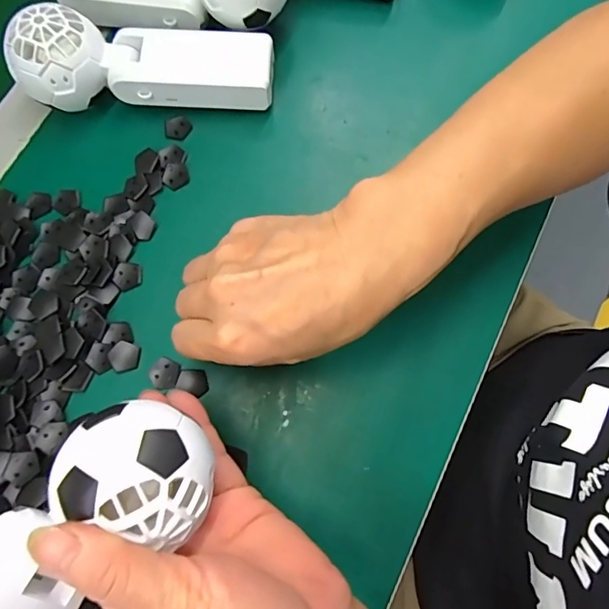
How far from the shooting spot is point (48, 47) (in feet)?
0.97

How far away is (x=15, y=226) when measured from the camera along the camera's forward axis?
0.32m

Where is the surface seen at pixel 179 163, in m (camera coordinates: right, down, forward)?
(-0.085, -0.096, 0.325)

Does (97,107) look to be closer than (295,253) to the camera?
No

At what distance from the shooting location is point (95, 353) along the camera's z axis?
0.29m

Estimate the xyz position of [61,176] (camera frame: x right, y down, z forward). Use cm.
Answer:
(-16.8, -8.9, 32.9)

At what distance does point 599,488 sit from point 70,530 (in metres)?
0.19

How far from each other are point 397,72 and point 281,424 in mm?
261

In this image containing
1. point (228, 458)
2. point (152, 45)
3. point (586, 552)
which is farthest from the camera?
point (152, 45)

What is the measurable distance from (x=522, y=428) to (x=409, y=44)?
0.966 feet

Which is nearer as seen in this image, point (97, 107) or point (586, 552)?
point (586, 552)

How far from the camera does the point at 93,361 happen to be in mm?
293

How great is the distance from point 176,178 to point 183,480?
8.42 inches

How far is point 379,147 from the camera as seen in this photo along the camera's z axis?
327 mm

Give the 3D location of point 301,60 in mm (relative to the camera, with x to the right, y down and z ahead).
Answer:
(-2, -182, 354)

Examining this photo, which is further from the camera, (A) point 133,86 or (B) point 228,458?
(A) point 133,86

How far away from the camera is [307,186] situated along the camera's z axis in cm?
32.3

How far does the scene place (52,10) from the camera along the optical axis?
0.30m

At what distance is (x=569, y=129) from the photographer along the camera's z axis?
211mm

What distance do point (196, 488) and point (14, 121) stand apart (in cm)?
30.4

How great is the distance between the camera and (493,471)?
343 millimetres

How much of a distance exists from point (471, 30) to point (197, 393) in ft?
1.09

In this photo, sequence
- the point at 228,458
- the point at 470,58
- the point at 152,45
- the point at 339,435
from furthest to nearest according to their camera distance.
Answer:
the point at 470,58 > the point at 152,45 > the point at 339,435 > the point at 228,458
